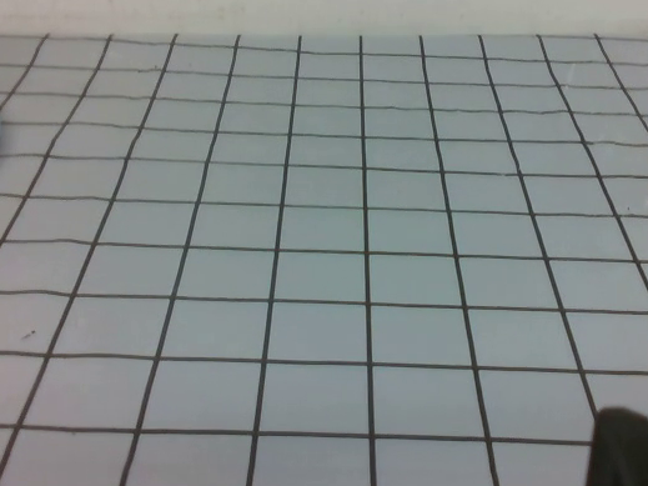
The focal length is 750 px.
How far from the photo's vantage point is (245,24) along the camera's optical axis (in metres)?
0.597

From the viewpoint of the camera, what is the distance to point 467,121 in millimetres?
529

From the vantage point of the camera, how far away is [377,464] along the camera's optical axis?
0.318 m

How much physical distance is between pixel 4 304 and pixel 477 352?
23.4cm

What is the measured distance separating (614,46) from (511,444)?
41.6cm

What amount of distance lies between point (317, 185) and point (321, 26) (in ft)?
0.635

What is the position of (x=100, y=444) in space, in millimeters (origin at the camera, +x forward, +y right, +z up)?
(320, -94, -85)

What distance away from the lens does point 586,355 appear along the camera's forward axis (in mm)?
370

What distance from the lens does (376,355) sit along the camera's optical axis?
363 mm

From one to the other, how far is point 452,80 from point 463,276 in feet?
0.711

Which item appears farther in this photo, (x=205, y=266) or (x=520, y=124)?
(x=520, y=124)

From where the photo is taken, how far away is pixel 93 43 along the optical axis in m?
0.586

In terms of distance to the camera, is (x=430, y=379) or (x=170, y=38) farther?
(x=170, y=38)

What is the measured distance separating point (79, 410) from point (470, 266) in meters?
0.213

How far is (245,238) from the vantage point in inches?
16.69

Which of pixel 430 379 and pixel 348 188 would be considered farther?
pixel 348 188

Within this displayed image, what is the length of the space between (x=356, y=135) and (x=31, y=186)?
206mm

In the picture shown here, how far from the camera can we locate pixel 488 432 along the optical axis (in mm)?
333

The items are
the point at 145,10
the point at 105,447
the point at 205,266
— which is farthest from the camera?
the point at 145,10

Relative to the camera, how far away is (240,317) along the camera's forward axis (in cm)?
37.8

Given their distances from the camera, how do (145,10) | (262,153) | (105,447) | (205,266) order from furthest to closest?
(145,10), (262,153), (205,266), (105,447)

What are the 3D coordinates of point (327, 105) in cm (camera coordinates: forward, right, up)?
(53.6, 0.3, 9.8)

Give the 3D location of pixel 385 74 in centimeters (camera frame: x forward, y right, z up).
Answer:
(57.3, 4.6, 12.8)
